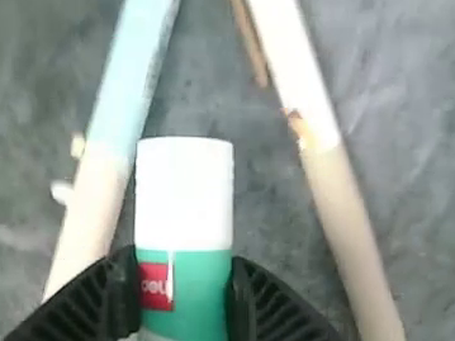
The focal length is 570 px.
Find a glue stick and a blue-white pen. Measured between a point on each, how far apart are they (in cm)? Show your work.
Glue stick: pixel (181, 190), depth ~ 11.6 cm
Blue-white pen: pixel (133, 64), depth ~ 13.3 cm
Difference across the image ~ 3.2 cm
Depth difference = 13.3 - 11.6 = 1.7 cm
Distance = sqrt(difference across the image**2 + depth difference**2) = sqrt(3.2**2 + 1.7**2) = 3.6 cm
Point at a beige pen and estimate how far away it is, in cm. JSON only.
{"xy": [290, 91], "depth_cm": 13.7}
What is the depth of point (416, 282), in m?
0.154
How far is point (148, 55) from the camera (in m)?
0.133
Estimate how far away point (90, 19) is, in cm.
13.9
